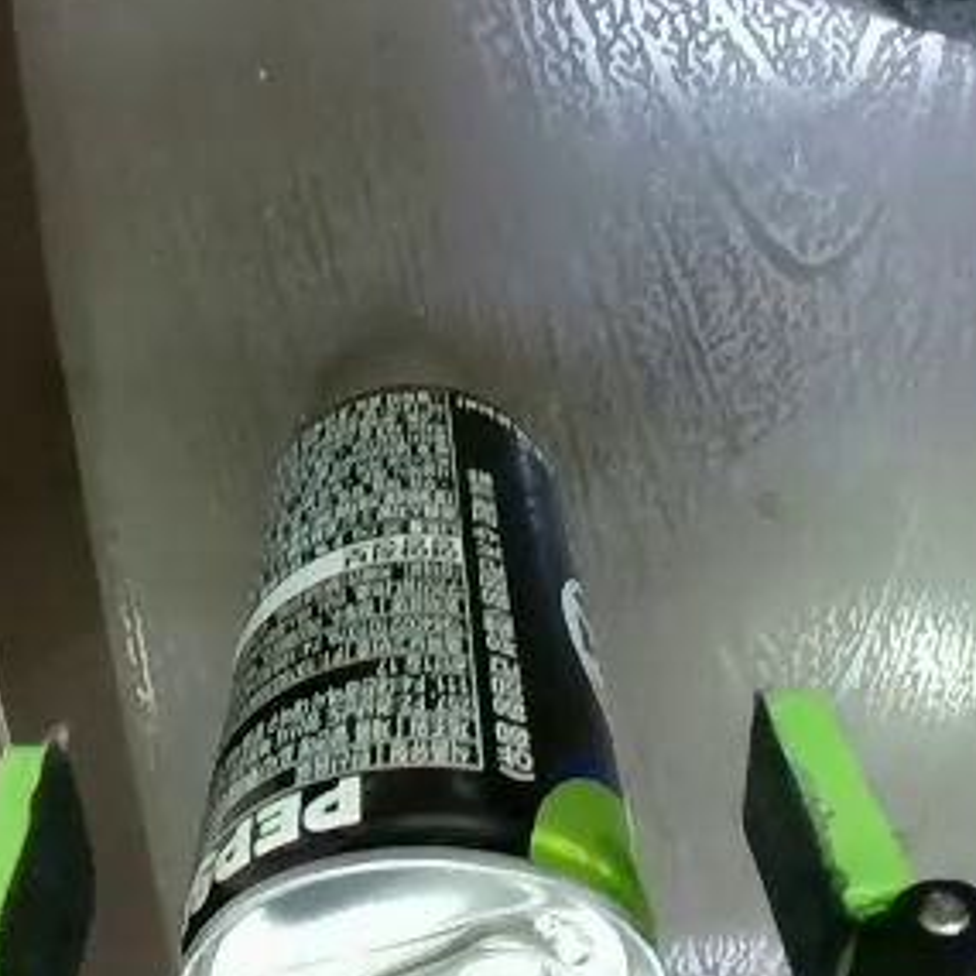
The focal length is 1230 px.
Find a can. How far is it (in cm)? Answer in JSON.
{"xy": [419, 974], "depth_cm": 11.8}
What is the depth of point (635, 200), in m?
0.202
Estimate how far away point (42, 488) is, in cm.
21.8
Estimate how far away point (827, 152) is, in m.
0.198
